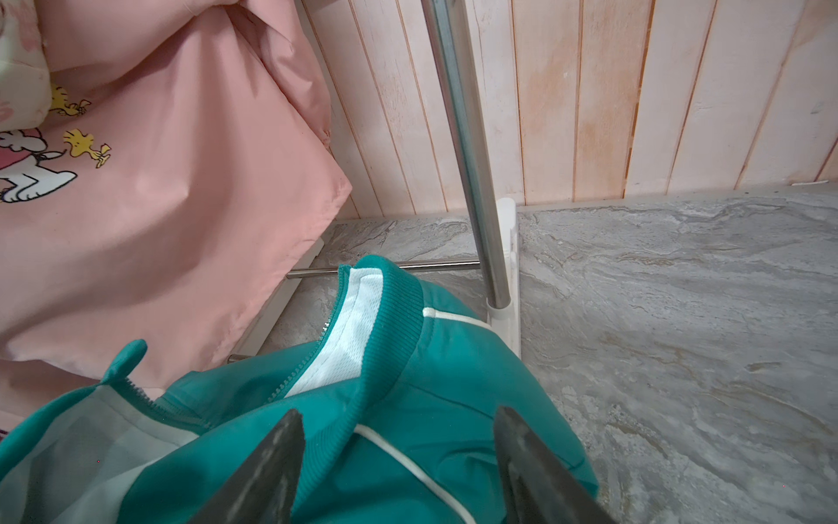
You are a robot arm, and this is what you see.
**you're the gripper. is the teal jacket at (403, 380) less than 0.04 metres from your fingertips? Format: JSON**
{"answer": false}

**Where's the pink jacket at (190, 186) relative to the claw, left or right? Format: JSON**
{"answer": "left"}

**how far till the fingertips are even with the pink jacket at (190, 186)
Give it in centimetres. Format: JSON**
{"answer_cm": 23}

